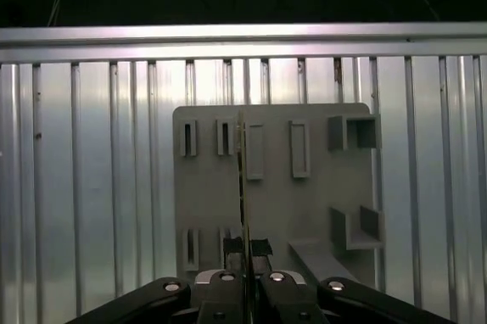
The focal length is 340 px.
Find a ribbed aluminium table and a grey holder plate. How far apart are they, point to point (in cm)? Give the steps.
Ribbed aluminium table: pixel (81, 170), depth ≈ 34.5 cm
Grey holder plate: pixel (277, 147), depth ≈ 34.7 cm
Gap in the image plane ≈ 20.3 cm
Depth gap = 34.7 - 34.5 = 0.2 cm
Distance = sqrt(gap in the image plane^2 + depth gap^2) = sqrt(20.3^2 + 0.2^2) = 20.3 cm
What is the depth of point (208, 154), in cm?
34.3
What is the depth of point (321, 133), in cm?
35.1
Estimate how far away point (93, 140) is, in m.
0.347
